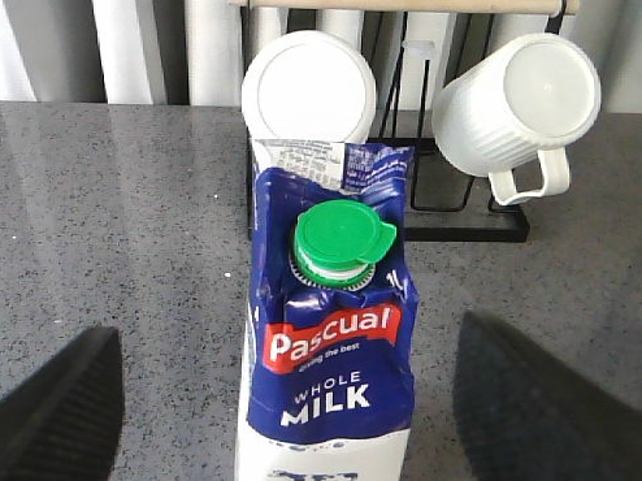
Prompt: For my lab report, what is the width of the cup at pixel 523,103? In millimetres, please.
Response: The cup at pixel 523,103: about 111 mm.

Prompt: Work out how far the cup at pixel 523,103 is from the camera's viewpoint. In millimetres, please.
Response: About 403 mm.

